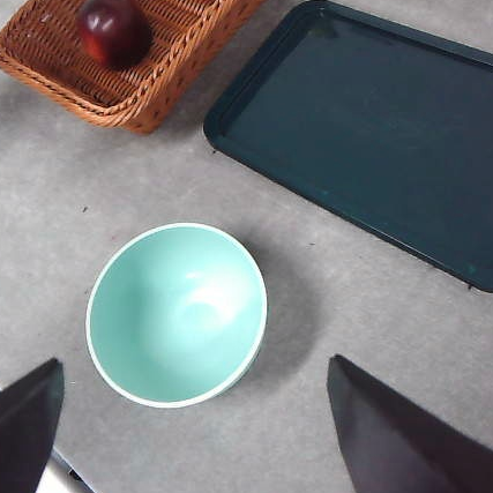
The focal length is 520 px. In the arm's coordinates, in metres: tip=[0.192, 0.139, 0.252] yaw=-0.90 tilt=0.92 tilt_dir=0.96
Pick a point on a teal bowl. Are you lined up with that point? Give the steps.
Teal bowl: at (177, 314)
Spot straight below the gripper: (322, 471)
Gap right in the picture ≈ -0.091 m
Gap up in the picture ≈ 0.106 m
Picture right, in the arm's axes = (cos(yaw), sin(yaw)) = (cos(-0.90), sin(-0.90)) = (0.622, -0.783)
Picture up, in the arm's axes = (-sin(yaw), cos(yaw)) = (0.783, 0.622)
Move = gap right × picture right + gap up × picture up = -0.091 × (0.622, -0.783) + 0.106 × (0.783, 0.622) = (0.026, 0.137) m
New position = tip + move = (0.192, 0.139) + (0.026, 0.137) = (0.218, 0.276) m
Distance to move = √(0.026² + 0.137²) = 0.139 m
Lined up (within 0.02 m)? 0.139 ≥ 0.02, so no
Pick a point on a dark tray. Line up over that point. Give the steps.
Dark tray: at (418, 134)
Spot straight below the gripper: (322, 471)
Gap right in the picture ≈ 0.093 m
Gap up in the picture ≈ 0.223 m
Picture right, in the arm's axes = (cos(yaw), sin(yaw)) = (cos(-0.90), sin(-0.90)) = (0.622, -0.783)
Picture up, in the arm's axes = (-sin(yaw), cos(yaw)) = (0.783, 0.622)
Move = gap right × picture right + gap up × picture up = 0.093 × (0.622, -0.783) + 0.223 × (0.783, 0.622) = (0.232, 0.066) m
New position = tip + move = (0.192, 0.139) + (0.232, 0.066) = (0.424, 0.205) m
Distance to move = √(0.232² + 0.066²) = 0.241 m
Lined up to begin with (within 0.02 m)? 0.241 ≥ 0.02, so no
